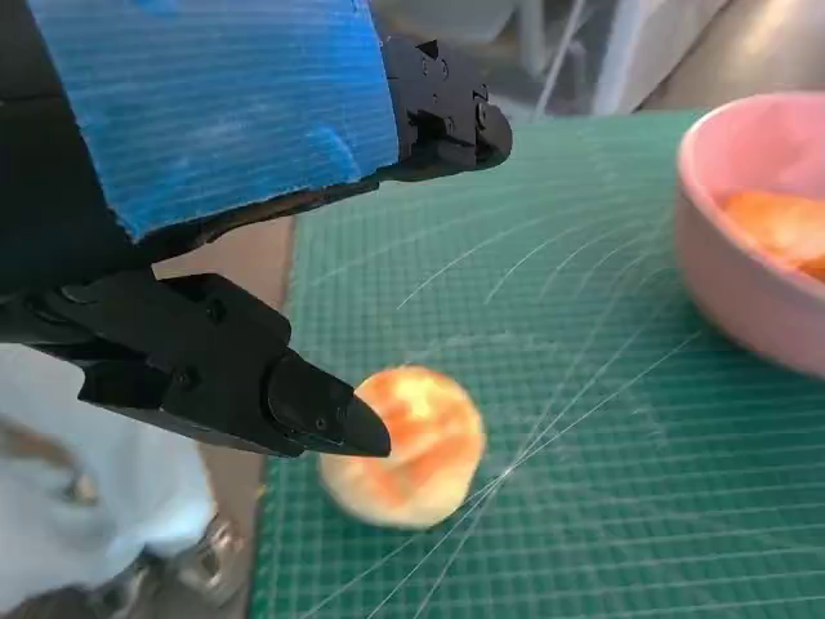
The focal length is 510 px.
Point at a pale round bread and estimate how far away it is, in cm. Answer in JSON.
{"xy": [414, 489], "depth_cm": 21.2}
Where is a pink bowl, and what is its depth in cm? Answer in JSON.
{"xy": [761, 142], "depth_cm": 32.5}
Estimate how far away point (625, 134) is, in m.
0.456
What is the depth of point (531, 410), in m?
0.278
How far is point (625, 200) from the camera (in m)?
0.394
